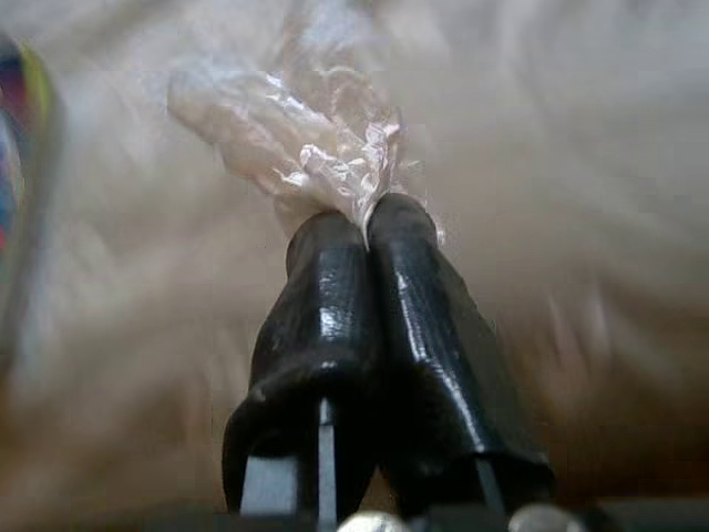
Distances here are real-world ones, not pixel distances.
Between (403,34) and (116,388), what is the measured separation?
9.57 inches

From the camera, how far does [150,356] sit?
0.582ft

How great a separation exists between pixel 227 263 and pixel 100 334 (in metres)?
0.056

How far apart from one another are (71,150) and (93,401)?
119 mm

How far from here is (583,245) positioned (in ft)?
0.703

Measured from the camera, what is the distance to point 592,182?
23.0cm

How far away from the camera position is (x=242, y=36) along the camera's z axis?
25.6 centimetres

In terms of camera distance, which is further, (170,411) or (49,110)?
(49,110)

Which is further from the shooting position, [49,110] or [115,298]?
[49,110]

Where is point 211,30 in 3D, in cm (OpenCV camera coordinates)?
(-8.2, -13.4, 25.7)

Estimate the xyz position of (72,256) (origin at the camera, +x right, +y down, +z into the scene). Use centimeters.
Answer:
(-11.5, -0.2, 18.2)

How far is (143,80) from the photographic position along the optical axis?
0.235 m

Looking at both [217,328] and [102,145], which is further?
[102,145]

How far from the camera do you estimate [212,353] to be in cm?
18.1

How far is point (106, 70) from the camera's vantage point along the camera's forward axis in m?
0.236

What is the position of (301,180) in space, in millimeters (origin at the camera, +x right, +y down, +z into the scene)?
(-12, -19, 105)

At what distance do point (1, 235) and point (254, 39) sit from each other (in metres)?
0.164

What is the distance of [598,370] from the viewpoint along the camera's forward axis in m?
0.200

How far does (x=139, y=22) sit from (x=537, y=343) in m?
0.275

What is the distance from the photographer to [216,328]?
0.183 metres

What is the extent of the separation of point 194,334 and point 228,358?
0.68 inches
